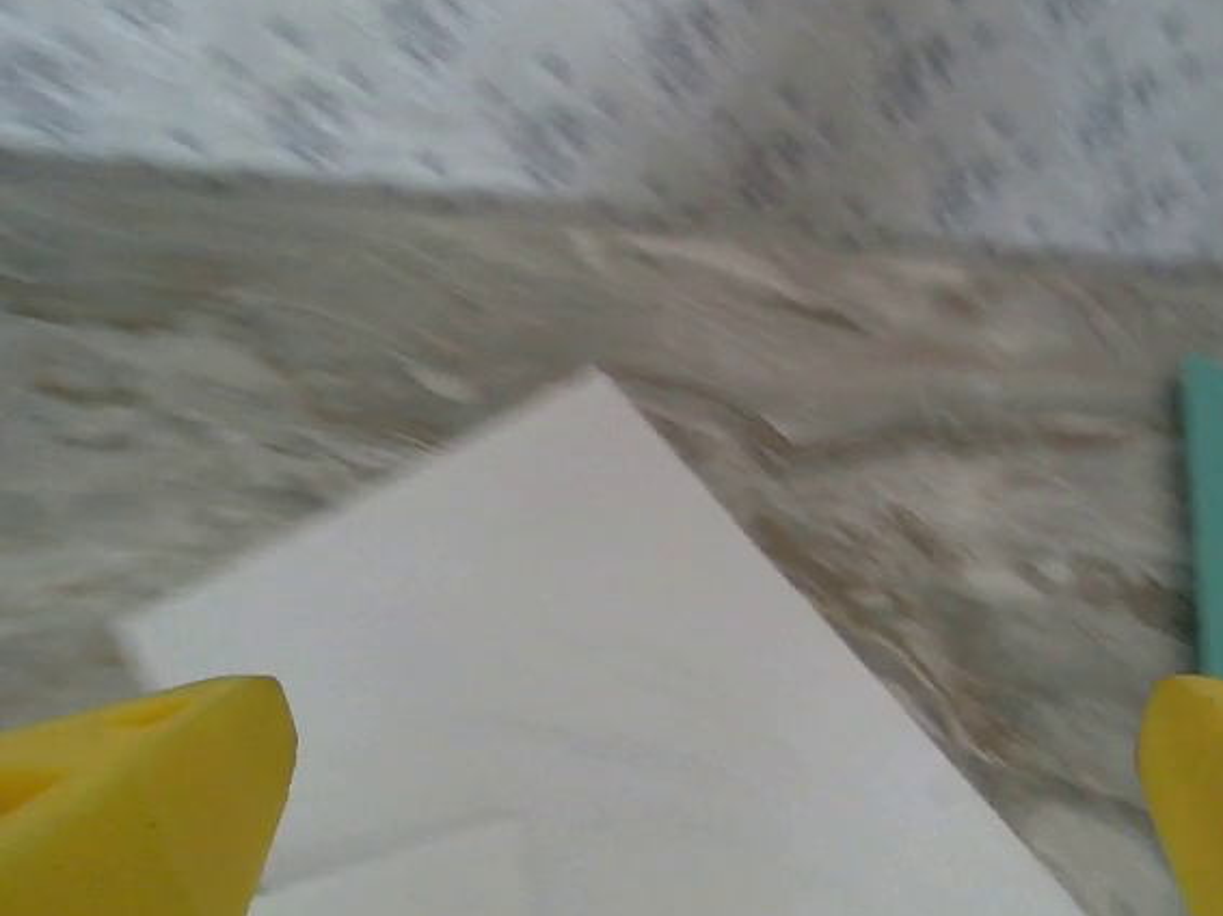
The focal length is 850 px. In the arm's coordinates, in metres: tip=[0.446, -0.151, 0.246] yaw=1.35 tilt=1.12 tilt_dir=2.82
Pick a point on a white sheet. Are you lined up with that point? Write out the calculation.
White sheet: pixel (584, 685)
Going straight down, the gripper lands: below the image
Gap right in the image ≈ -0.001 m
Gap up in the image ≈ 0.082 m
Image right, in the arm's axes = (cos(yaw), sin(yaw)) = (cos(1.35), sin(1.35)) = (0.219, 0.976)
Image up, in the arm's axes = (-sin(yaw), cos(yaw)) = (-0.976, 0.219)
Move = gap right · image right + gap up · image up = -0.001 · (0.219, 0.976) + 0.082 · (-0.976, 0.219) = (-0.080, 0.017) m
New position = tip + move = (0.446, -0.151) + (-0.080, 0.017) = (0.366, -0.134) m
Length of the move = √((-0.080)² + 0.017²) = 0.082 m
Lined up (within 0.02 m)? 0.082 ≥ 0.02, so no
